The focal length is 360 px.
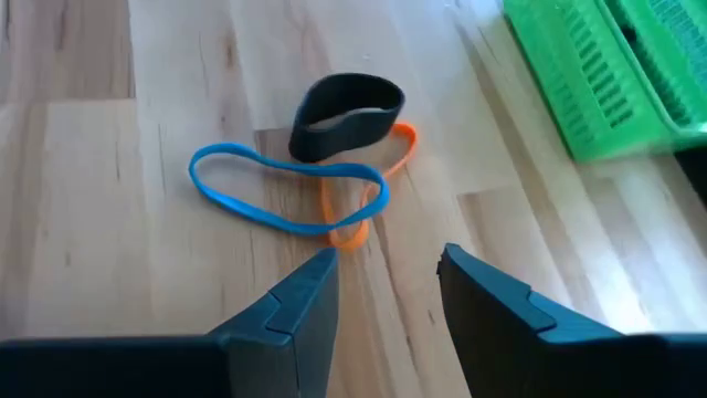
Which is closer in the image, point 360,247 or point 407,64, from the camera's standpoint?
point 360,247

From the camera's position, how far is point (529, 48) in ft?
0.75

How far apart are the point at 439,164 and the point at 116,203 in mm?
140

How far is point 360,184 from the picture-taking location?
161 millimetres

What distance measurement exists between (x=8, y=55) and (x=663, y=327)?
323 millimetres

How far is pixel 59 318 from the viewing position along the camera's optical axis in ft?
0.37

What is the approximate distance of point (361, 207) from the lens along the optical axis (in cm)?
15.7

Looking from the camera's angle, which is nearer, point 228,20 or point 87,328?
point 87,328

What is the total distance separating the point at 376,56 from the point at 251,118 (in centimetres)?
8.0

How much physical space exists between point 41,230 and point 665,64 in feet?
1.15

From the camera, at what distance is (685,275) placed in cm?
20.7

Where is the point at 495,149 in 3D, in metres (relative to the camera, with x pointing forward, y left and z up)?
(0.197, -0.074, 0.027)

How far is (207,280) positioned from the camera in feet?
0.42

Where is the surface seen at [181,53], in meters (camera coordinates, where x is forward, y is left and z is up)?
(0.160, 0.080, 0.065)

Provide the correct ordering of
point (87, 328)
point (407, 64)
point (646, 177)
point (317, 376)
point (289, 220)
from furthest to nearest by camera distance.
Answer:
1. point (646, 177)
2. point (407, 64)
3. point (289, 220)
4. point (87, 328)
5. point (317, 376)

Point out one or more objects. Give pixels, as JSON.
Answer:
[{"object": "blue band", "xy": [285, 191]}, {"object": "orange band", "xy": [356, 199]}, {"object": "black band", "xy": [345, 111]}]

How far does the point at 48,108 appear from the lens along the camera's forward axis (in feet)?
0.44

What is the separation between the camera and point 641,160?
233 millimetres
